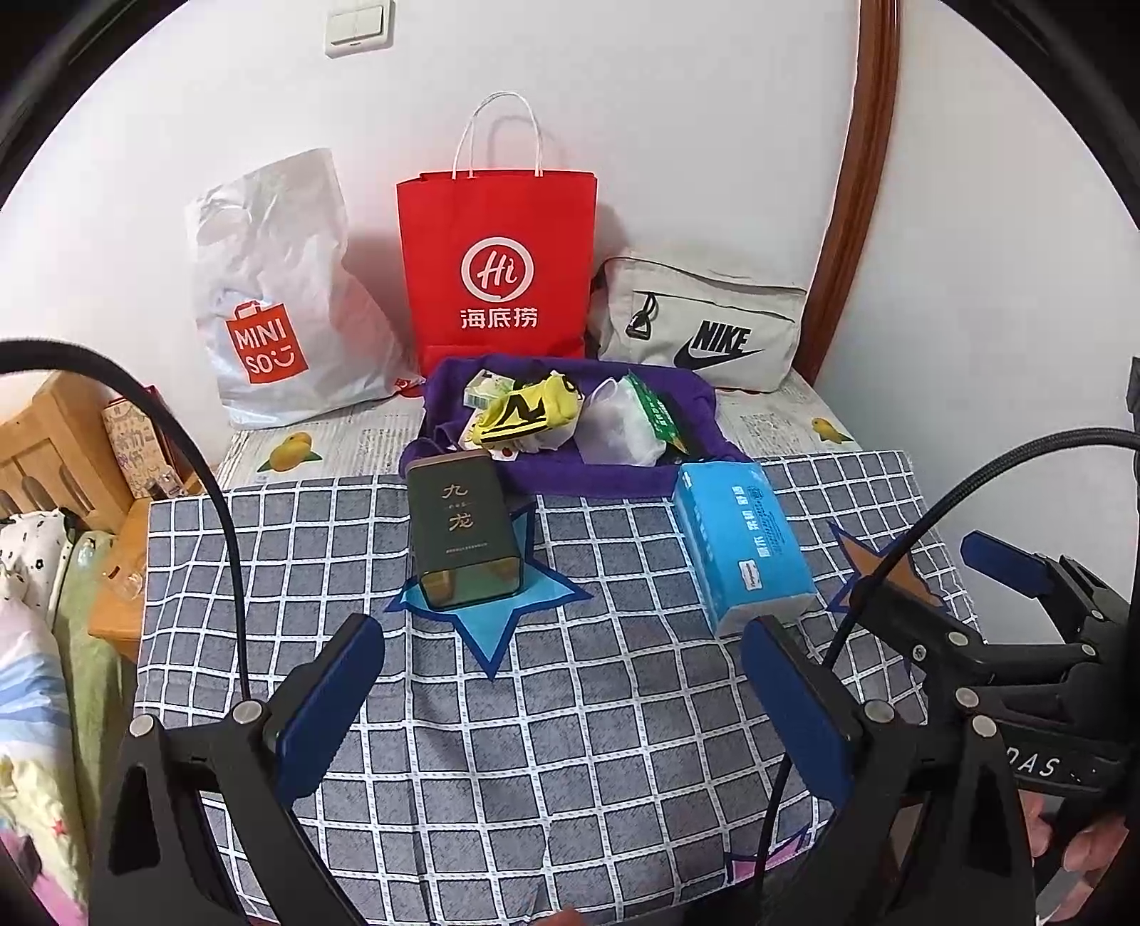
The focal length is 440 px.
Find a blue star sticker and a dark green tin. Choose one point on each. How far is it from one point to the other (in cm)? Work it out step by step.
Blue star sticker: at (491, 612), depth ≈ 35.1 cm
Dark green tin: at (462, 535), depth ≈ 32.6 cm
Difference across the image ≈ 6.9 cm
Depth difference = 35.1 - 32.6 = 2.5 cm
Total distance = √(difference across the image² + depth difference²) = √(6.9² + 2.5²) = 7.3 cm
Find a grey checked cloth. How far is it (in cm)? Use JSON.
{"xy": [571, 747], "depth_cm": 27.6}
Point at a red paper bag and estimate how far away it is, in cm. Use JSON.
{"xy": [498, 262], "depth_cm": 45.8}
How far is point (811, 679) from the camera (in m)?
0.08
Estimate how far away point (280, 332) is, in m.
0.37
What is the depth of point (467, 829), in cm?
22.7
